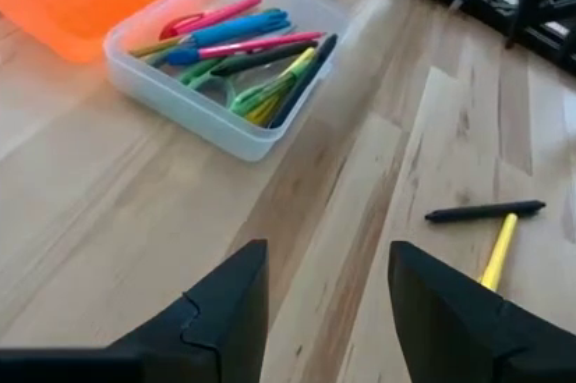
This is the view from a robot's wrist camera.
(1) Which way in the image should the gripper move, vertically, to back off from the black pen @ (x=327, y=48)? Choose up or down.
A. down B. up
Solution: A
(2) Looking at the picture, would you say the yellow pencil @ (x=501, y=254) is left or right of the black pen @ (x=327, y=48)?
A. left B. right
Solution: B
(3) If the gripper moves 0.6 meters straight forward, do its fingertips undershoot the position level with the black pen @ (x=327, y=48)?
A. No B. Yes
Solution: A
